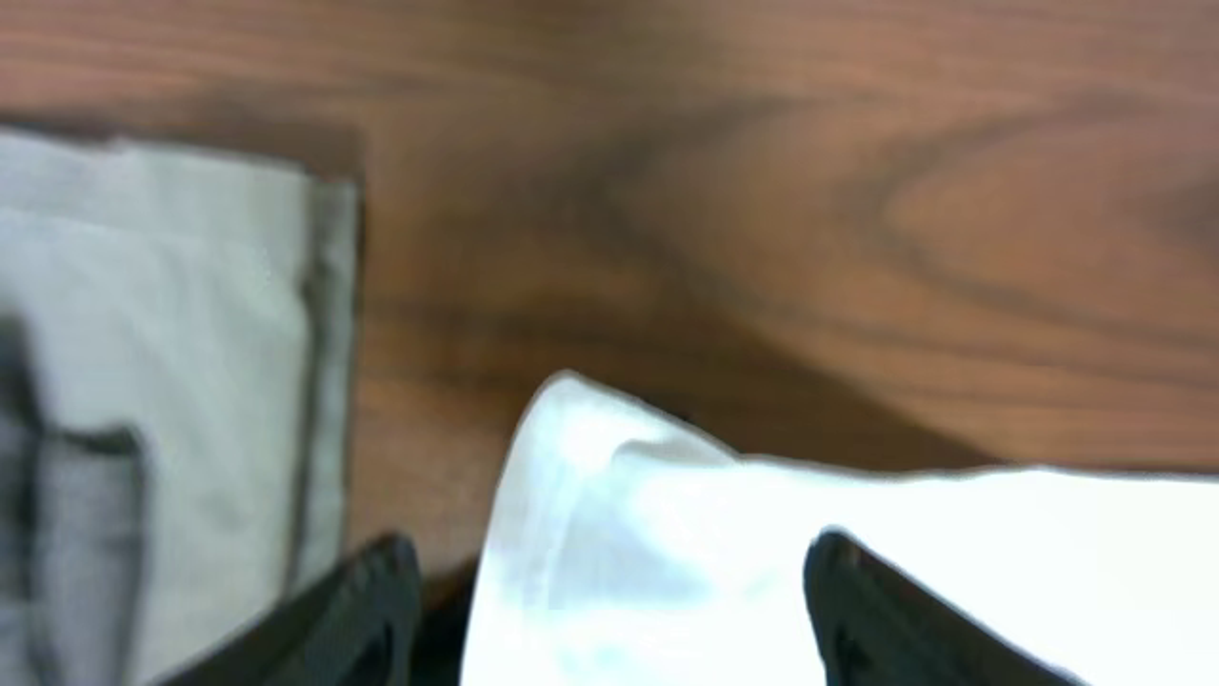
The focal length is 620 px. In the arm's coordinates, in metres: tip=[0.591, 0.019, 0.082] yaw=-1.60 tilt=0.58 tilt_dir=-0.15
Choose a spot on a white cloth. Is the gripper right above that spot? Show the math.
White cloth: at (159, 250)
Where the gripper would land: (590, 505)
Offset right in the image ≈ -0.104 m
Offset up in the image ≈ 0.060 m
Image right, in the arm's axes = (cos(yaw), sin(yaw)) = (cos(-1.60), sin(-1.60)) = (-0.029, -1.000)
Image up, in the arm's axes = (-sin(yaw), cos(yaw)) = (1.000, -0.029)
Move = offset right × image right + offset up × image up = -0.104 × (-0.029, -1.000) + 0.060 × (1.000, -0.029) = (0.063, 0.102) m
Goal = tip + move = (0.591, 0.019) + (0.063, 0.102) = (0.654, 0.121) m
Distance to move = √(0.063² + 0.102²) = 0.120 m
Lined up (within 0.02 m)? 0.120 ≥ 0.02, so no
